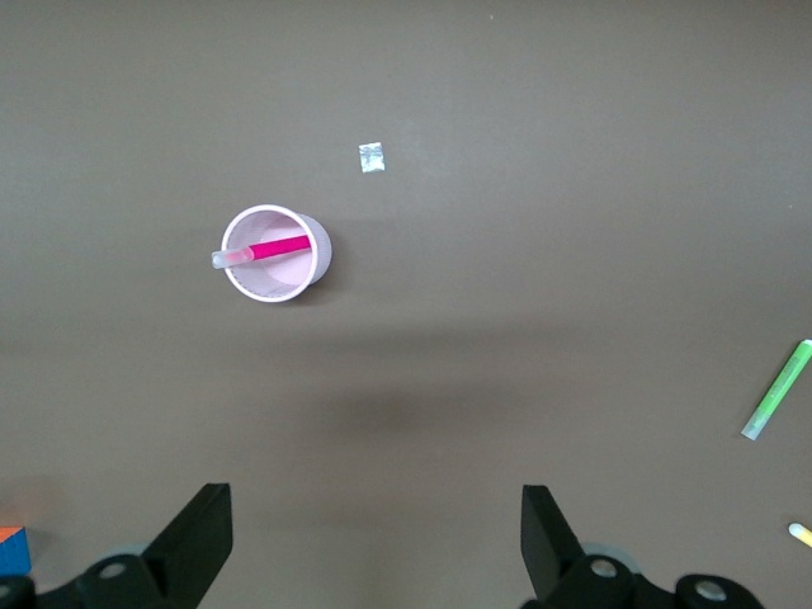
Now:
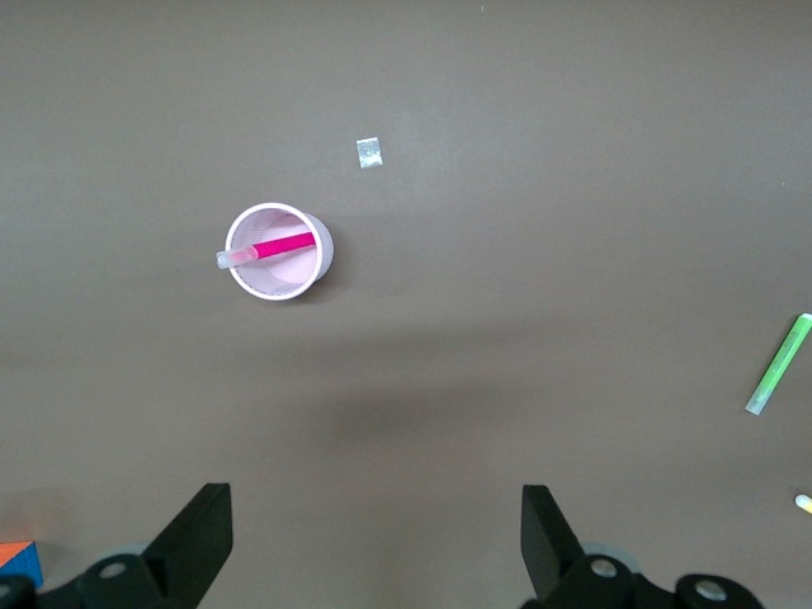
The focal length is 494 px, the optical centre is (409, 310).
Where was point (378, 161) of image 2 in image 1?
[380, 166]
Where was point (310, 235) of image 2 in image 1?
[306, 238]
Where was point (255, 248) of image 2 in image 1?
[251, 249]
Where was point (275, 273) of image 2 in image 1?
[272, 274]
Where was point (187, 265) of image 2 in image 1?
[185, 262]
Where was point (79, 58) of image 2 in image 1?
[87, 52]
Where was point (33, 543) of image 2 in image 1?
[23, 529]
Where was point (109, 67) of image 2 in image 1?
[117, 62]
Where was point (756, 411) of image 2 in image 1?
[752, 436]
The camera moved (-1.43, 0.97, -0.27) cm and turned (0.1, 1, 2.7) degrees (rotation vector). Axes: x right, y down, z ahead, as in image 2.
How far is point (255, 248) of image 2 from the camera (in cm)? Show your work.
Same point in image 1: (251, 249)
Lens distortion: small
Corrected for the turn = (251, 249) rotated by (-0.1, -1, -2.7) degrees = (239, 257)
Parallax in x = 239 - 255 = -16 px
Pixels from centre = 239 - 409 = -170 px
Depth = (focal length × move right - pixels from centre × move ahead) / parallax = (494 × (-1.43) - (-170) × (-0.27)) / (-16) = (-706.42 - 45.9) / (-16) = -752.32 / (-16) = 47.0 cm
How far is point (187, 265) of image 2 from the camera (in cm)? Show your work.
Same point in image 1: (185, 262)
Lens distortion: small
Corrected for the turn = (185, 262) rotated by (-0.1, -1, -2.7) degrees = (173, 273)
Parallax in x = 173 - 187 = -14 px
Pixels from centre = 173 - 409 = -236 px
Depth = (focal length × move right - pixels from centre × move ahead) / parallax = (494 × (-1.43) - (-236) × (-0.27)) / (-14) = (-706.42 - 63.72) / (-14) = -770.14 / (-14) = 55.0 cm
